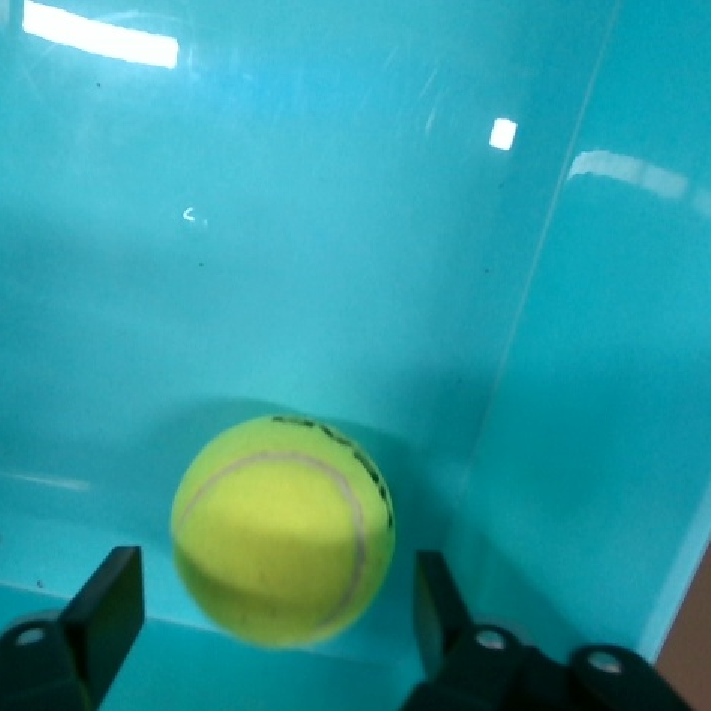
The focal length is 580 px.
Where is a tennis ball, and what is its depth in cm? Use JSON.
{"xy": [282, 528], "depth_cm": 14.9}
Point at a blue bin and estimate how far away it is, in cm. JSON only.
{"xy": [138, 225], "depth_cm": 18.4}
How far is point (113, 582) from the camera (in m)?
0.134
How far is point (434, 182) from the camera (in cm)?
18.0
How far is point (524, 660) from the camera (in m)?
0.106
